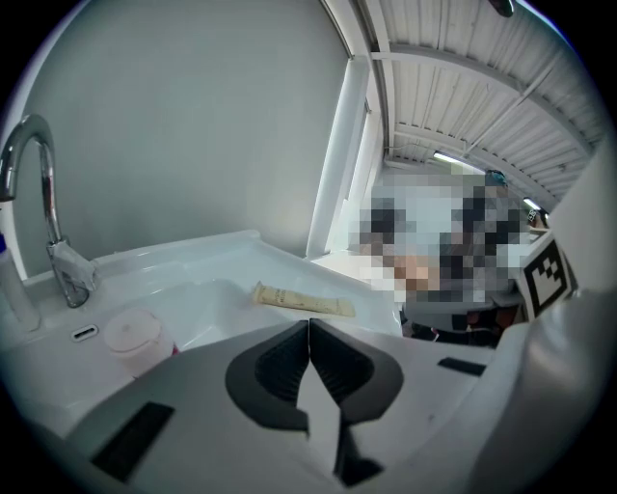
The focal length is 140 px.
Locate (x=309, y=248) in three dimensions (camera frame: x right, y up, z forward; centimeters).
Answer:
(1.7, -1.1, 131.1)

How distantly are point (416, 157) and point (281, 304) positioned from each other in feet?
14.684

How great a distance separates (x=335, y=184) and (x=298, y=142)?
48.1cm

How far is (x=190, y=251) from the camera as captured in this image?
0.311 meters

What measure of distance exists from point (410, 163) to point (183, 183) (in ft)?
14.467

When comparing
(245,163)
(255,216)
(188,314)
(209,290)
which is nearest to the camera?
(188,314)

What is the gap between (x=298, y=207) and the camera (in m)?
0.978

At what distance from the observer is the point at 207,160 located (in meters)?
0.377

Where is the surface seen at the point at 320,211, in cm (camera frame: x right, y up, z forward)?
(10.5, 29.8, 120.1)

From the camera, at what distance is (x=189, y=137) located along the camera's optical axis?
294 millimetres

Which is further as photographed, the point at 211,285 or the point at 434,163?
the point at 434,163

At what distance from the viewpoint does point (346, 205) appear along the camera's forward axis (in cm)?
201.5

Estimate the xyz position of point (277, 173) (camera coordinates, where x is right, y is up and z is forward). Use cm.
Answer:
(-15.6, 37.4, 68.2)

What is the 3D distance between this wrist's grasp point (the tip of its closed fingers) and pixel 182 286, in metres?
0.279

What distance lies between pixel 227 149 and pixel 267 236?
47.4 cm

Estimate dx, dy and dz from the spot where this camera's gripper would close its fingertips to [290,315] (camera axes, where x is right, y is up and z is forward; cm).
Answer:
(-4.0, -7.5, 14.5)

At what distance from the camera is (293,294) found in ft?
0.949

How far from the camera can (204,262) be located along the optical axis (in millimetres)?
329

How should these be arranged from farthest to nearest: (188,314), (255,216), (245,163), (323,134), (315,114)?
(323,134)
(315,114)
(255,216)
(245,163)
(188,314)

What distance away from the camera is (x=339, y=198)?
3.803ft

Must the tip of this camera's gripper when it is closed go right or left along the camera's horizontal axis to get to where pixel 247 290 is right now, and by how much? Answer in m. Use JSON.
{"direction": "left", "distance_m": 0.137}

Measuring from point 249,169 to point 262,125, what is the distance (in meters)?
0.201

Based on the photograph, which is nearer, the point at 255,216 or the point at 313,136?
the point at 255,216

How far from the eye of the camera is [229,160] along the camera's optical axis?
445 millimetres

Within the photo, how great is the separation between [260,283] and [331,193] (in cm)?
102.4

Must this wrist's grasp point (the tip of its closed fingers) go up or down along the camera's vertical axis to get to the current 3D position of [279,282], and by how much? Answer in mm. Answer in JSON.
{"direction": "down", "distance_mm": 33}

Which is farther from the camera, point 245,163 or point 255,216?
point 255,216
